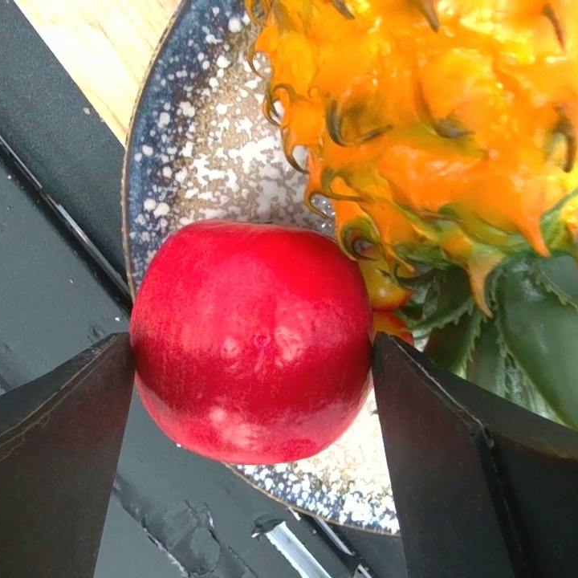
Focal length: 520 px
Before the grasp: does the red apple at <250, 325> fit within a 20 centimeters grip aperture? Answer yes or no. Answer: Yes.
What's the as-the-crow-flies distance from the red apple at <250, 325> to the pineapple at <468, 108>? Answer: Roughly 6.8 centimeters in a straight line.
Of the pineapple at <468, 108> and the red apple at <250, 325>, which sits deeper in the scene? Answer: It would be the red apple.
